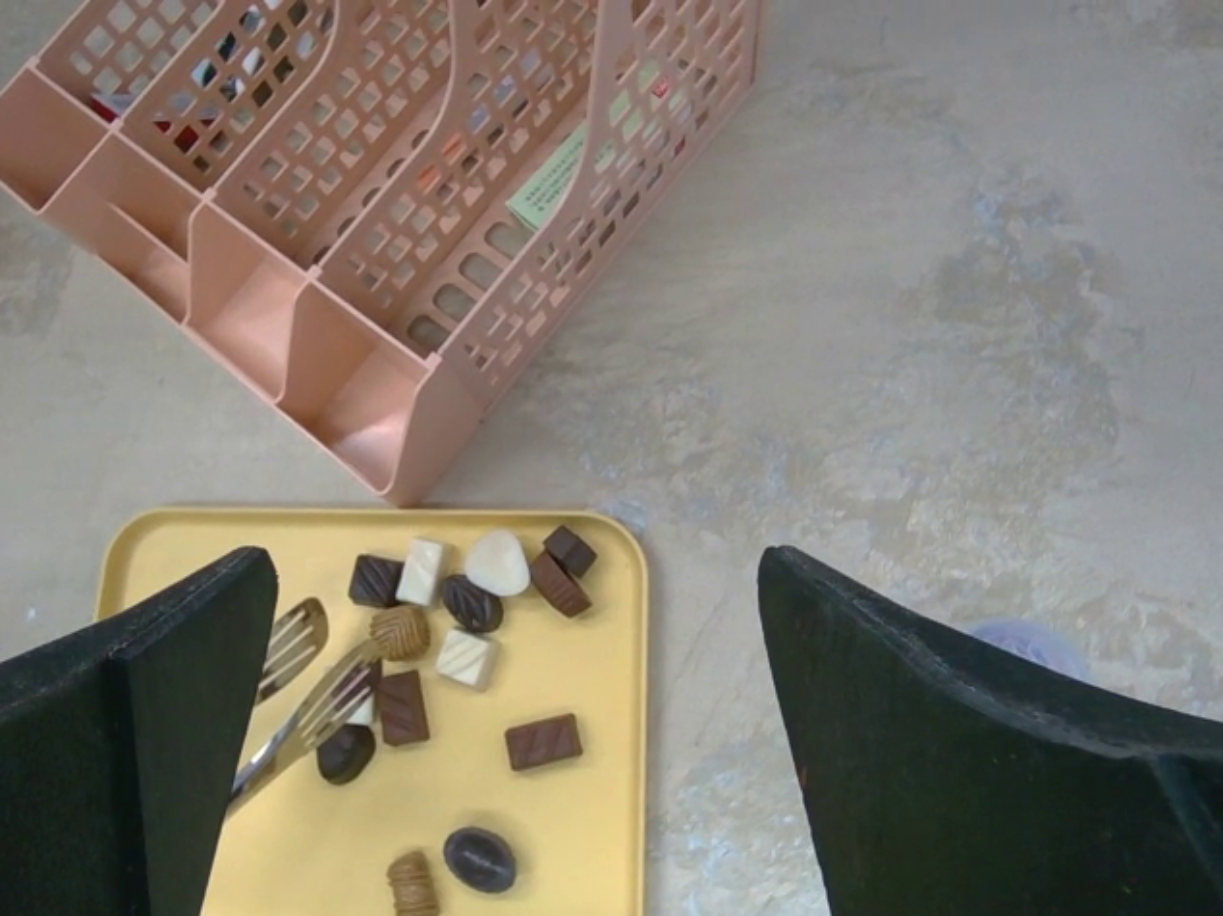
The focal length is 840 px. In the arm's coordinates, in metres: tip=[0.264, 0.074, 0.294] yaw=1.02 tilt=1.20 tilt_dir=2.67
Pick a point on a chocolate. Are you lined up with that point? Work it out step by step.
Chocolate: pixel (473, 604)
Spot straight below the gripper: (634, 667)
Offset right in the picture ~ -0.079 m
Offset up in the picture ~ 0.030 m
Picture right, in the arm's axes = (cos(yaw), sin(yaw)) = (cos(1.02), sin(1.02)) = (0.523, 0.852)
Picture up, in the arm's axes = (-sin(yaw), cos(yaw)) = (-0.852, 0.523)
Move = offset right * picture right + offset up * picture up = -0.079 * (0.523, 0.852) + 0.030 * (-0.852, 0.523) = (-0.067, -0.052) m
New position = tip + move = (0.264, 0.074) + (-0.067, -0.052) = (0.197, 0.022) m
Length of the move = sqrt((-0.067)**2 + (-0.052)**2) = 0.085 m
Lined up (within 0.02 m)? 0.085 >= 0.02, so no
